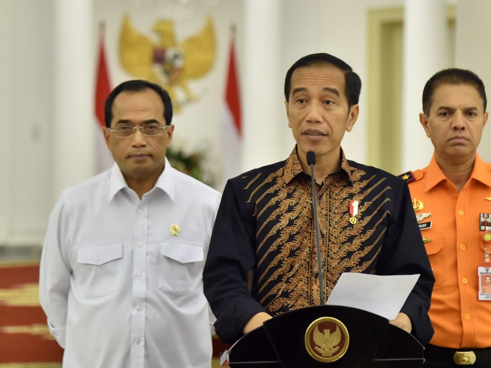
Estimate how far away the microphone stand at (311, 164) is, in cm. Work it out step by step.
Opposite edges: (311, 150), (320, 303)
Physical span ≈ 39.4 cm
Apparent span = sqrt((320 - 311)^2 + (303 - 150)^2) = 153 px
Focal length ≈ 1480 px
Depth = focal length * physical span / apparent span = 1480 * 39.4 / 153 = 381.1 cm
